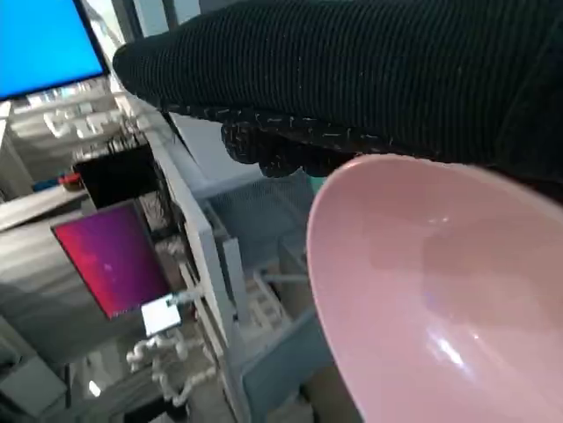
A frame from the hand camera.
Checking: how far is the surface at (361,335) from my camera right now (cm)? 17.5 cm
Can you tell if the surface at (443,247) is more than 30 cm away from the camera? nope
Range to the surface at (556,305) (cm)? 12.2 cm
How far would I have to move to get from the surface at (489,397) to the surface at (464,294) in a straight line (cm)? 4.2 cm
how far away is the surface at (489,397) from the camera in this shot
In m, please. 0.147 m
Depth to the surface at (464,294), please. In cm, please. 15.4 cm
